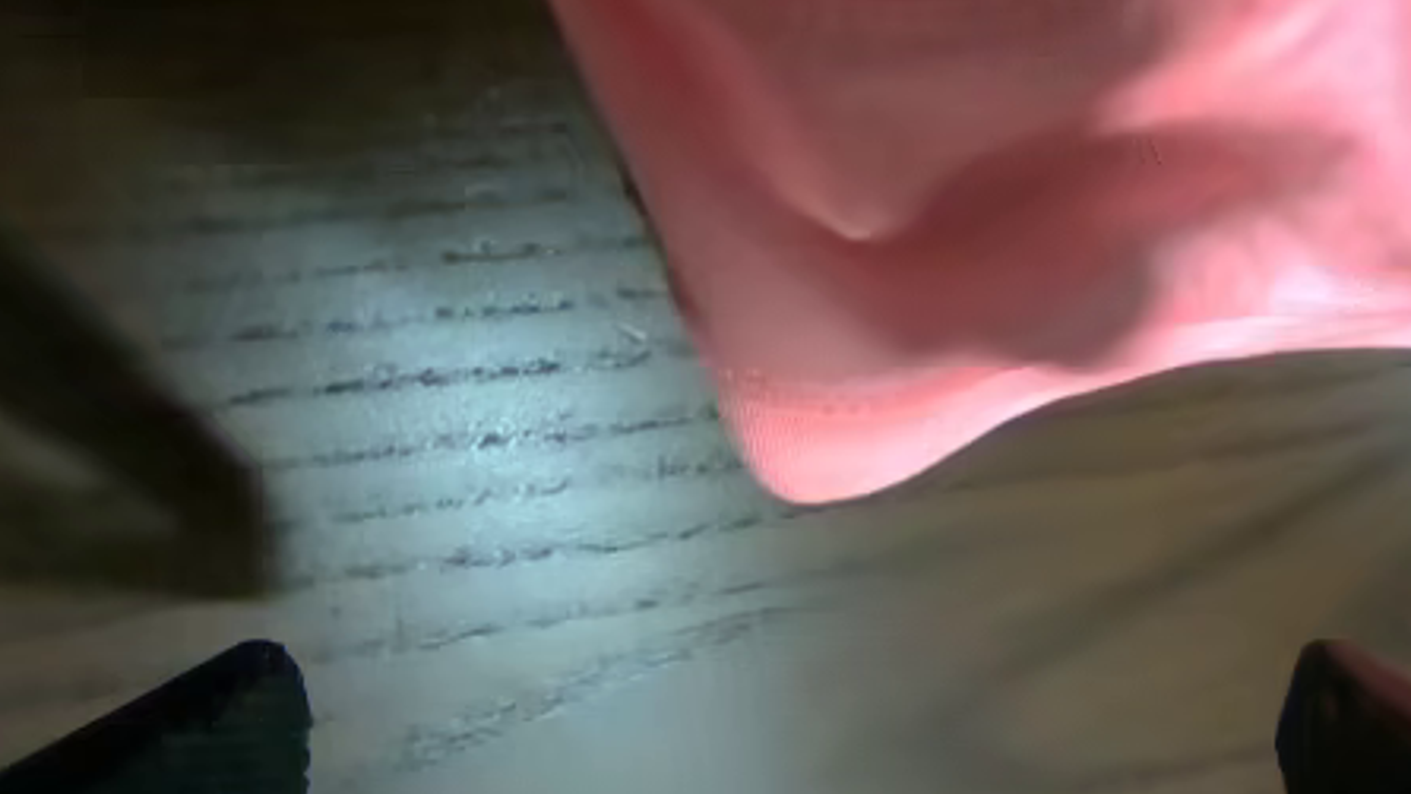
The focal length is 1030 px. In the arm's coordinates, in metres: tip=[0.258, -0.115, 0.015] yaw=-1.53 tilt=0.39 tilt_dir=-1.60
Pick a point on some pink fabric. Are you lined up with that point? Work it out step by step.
Pink fabric: pixel (1131, 64)
Going straight down, the gripper lands at: (675, 516)
Offset right in the picture ≈ 0.050 m
Offset up in the picture ≈ 0.049 m
Picture right, in the arm's axes = (cos(yaw), sin(yaw)) = (cos(-1.53), sin(-1.53)) = (0.041, -0.999)
Picture up, in the arm's axes = (-sin(yaw), cos(yaw)) = (0.999, 0.041)
Move = offset right × picture right + offset up × picture up = 0.050 × (0.041, -0.999) + 0.049 × (0.999, 0.041) = (0.051, -0.048) m
New position = tip + move = (0.258, -0.115) + (0.051, -0.048) = (0.309, -0.163) m
Distance to move = √(0.051² + (-0.048)²) = 0.070 m
Lined up (within 0.02 m)? 0.070 ≥ 0.02, so no
